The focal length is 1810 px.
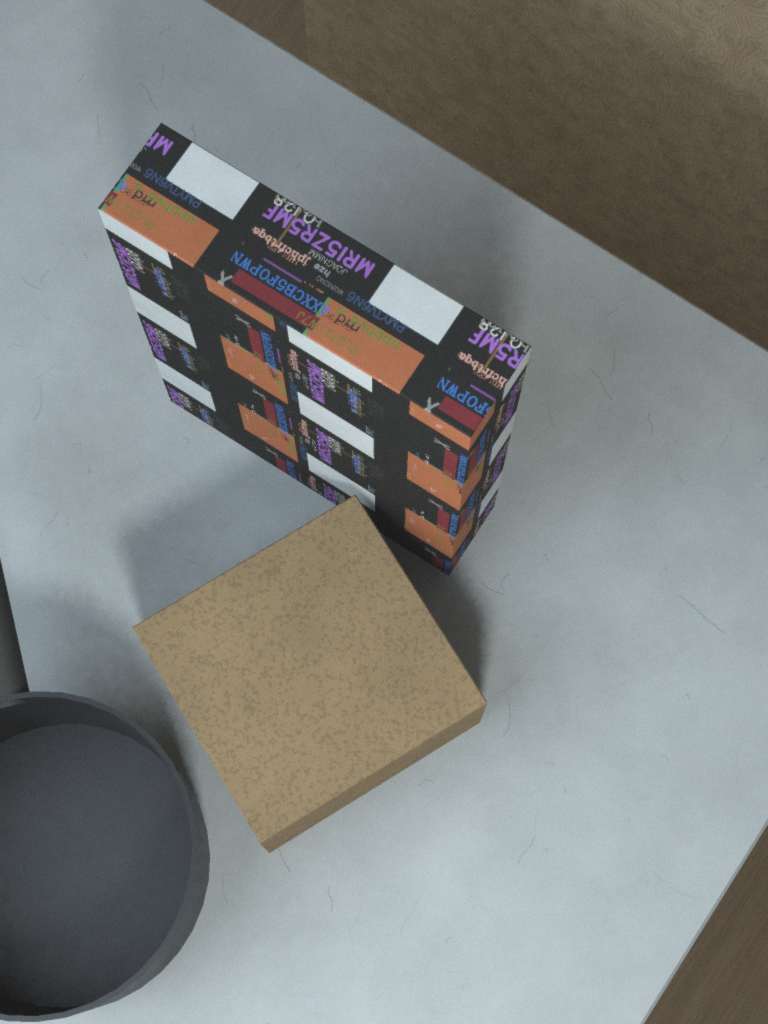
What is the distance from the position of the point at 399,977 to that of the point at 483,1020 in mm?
52

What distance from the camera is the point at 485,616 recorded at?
1068 mm

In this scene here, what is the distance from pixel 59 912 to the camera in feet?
3.354

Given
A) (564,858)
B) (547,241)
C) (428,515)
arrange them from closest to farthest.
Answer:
(428,515)
(564,858)
(547,241)

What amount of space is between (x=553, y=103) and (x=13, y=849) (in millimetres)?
930

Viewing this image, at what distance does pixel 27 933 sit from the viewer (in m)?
1.020

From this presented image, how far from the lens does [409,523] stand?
101.2 centimetres

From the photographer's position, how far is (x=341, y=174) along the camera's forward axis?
44.79 inches

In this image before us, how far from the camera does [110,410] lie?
1.100 meters

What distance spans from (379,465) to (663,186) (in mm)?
834

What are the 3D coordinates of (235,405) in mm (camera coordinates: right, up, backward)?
(-83, 59, -1008)

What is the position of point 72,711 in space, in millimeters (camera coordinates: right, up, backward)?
(-173, -111, -1004)

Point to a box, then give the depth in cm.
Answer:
(311, 673), 97.6 cm

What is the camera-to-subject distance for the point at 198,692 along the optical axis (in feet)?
3.193

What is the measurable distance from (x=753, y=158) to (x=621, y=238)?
1.002ft

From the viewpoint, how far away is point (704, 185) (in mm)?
1627

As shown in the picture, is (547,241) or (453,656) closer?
(453,656)
